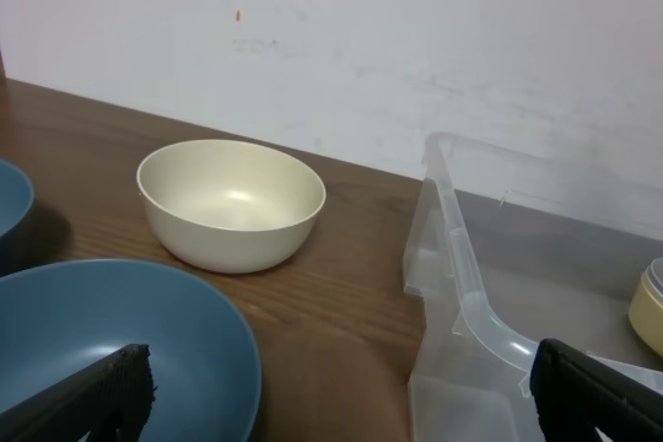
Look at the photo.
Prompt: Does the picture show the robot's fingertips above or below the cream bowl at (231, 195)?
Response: below

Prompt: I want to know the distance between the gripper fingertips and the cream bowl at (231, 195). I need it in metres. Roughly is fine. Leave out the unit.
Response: 0.37

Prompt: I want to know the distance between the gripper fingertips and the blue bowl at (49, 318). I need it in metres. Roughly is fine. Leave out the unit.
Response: 0.23

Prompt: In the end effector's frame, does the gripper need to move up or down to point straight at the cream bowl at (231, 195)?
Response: down

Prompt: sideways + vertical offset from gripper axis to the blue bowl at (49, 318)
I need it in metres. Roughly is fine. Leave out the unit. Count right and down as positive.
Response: -0.17, 0.09

